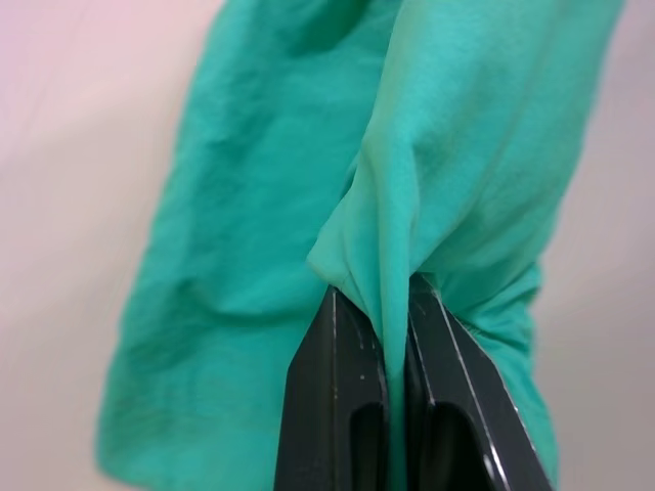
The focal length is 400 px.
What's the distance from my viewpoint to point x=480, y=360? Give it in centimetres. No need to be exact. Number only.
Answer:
6
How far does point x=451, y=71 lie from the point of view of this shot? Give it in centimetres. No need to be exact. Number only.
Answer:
7
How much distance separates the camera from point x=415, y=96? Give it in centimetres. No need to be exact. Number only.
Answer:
7
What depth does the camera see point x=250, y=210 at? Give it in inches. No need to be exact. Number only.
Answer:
6
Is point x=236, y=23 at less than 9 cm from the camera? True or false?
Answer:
False.
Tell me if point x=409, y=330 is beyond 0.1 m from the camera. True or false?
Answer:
False.
